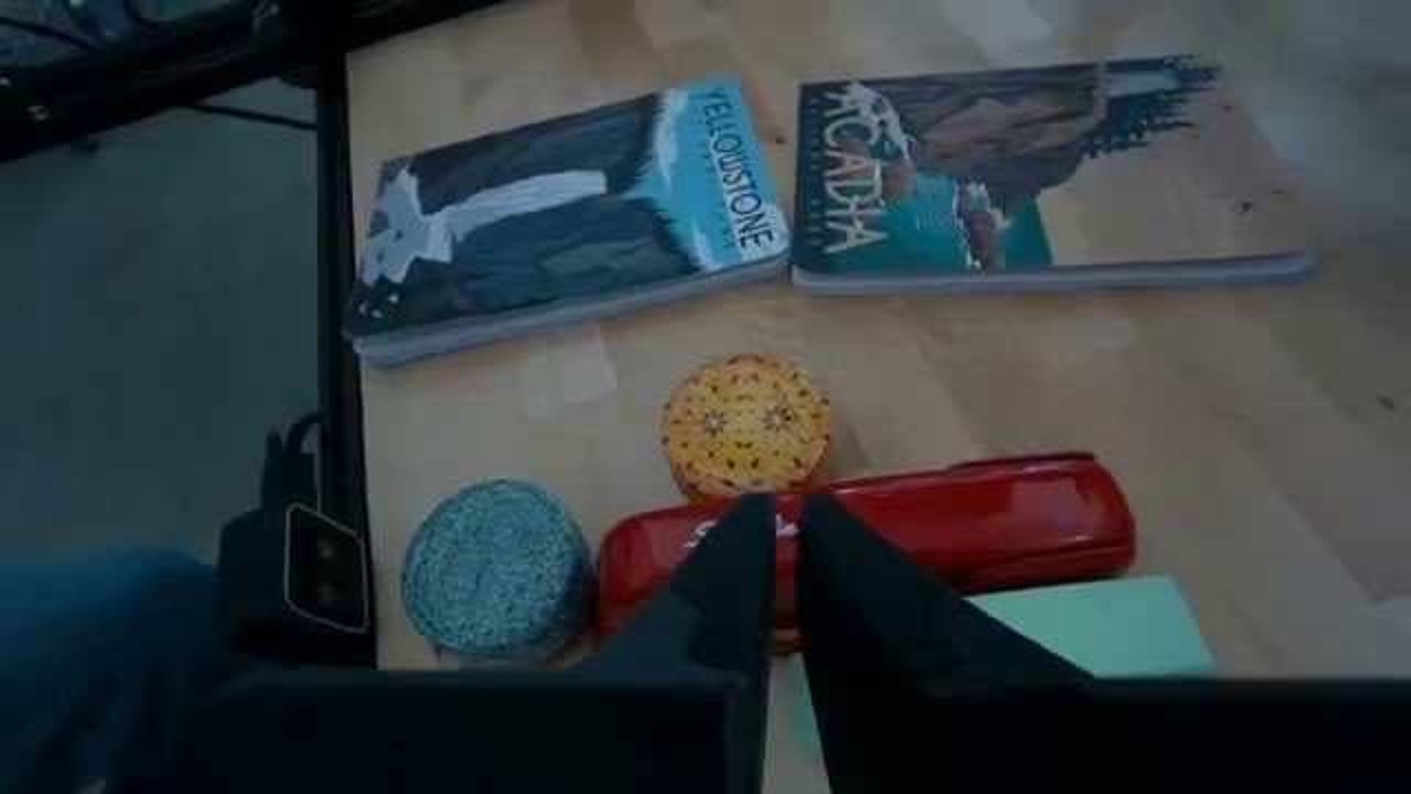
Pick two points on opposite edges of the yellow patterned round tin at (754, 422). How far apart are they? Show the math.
Real size ≈ 6.1 cm
Opposite edges: (663, 434), (829, 413)
Size in the image = sqrt((829 - 663)^2 + (434 - 413)^2) = 167 px
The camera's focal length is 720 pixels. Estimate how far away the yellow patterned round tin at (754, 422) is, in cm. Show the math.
Distance from the camera = focal length * real size / size in the image = 720 * 6.1 / 167 = 26.3 cm
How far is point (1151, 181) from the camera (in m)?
0.344
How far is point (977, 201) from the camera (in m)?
0.346
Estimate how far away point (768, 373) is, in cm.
26.9
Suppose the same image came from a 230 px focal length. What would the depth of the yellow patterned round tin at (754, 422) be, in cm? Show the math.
Distance from the camera = focal length * real size / size in the image = 230 * 6.1 / 167 = 8.4 cm
